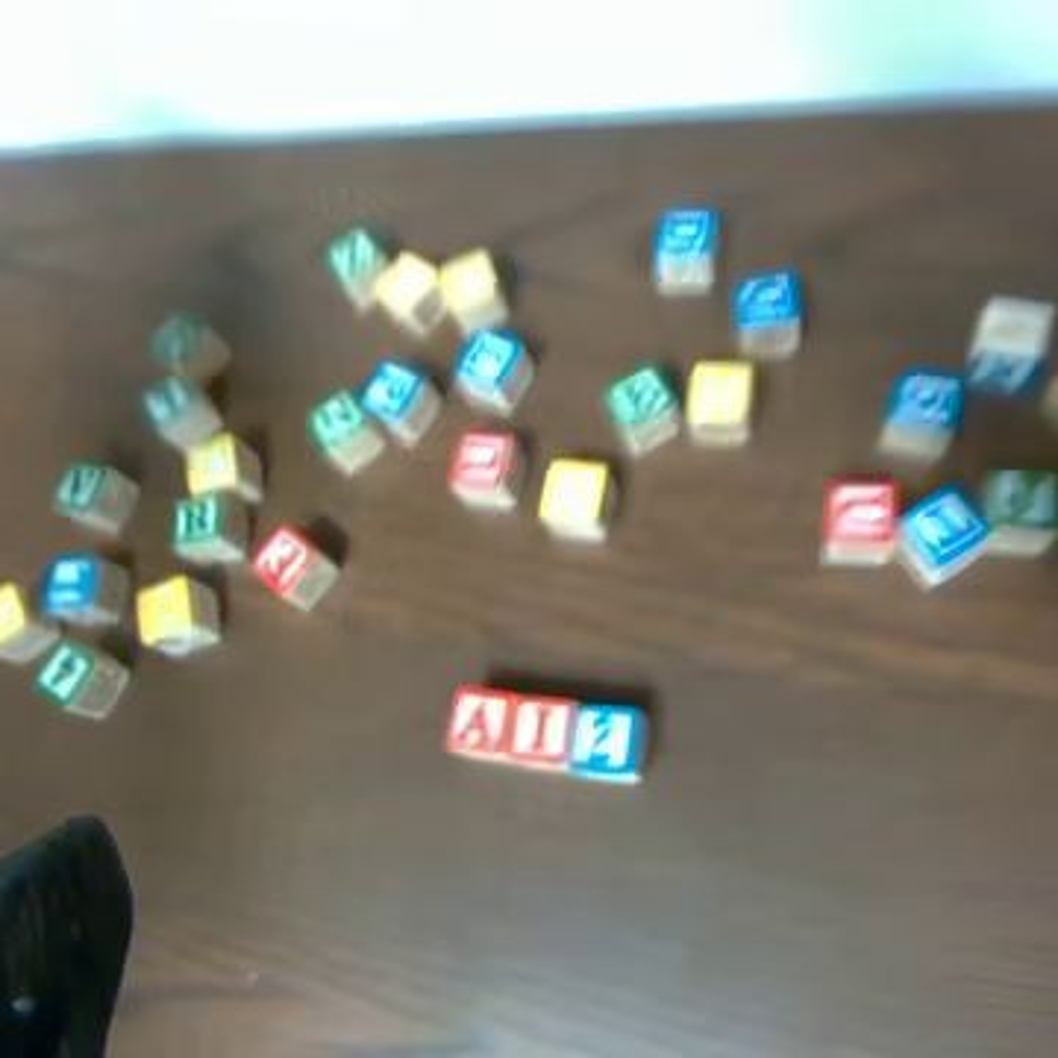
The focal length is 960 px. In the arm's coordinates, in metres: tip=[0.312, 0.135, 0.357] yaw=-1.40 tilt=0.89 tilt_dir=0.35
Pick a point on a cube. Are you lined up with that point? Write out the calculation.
Cube: at (944, 524)
Spot straight below the gripper: (760, 953)
Gap right in the picture ≈ 0.098 m
Gap up in the picture ≈ 0.178 m
Picture right, in the arm's axes = (cos(yaw), sin(yaw)) = (cos(-1.40), sin(-1.40)) = (0.170, -0.985)
Picture up, in the arm's axes = (-sin(yaw), cos(yaw)) = (0.985, 0.170)
Move = gap right · picture right + gap up · picture up = 0.098 · (0.170, -0.985) + 0.178 · (0.985, 0.170) = (0.192, -0.066) m
New position = tip + move = (0.312, 0.135) + (0.192, -0.066) = (0.504, 0.069) m
Length of the move = √(0.192² + (-0.066)²) = 0.203 m
Lined up (within 0.02 m)? 0.203 ≥ 0.02, so no
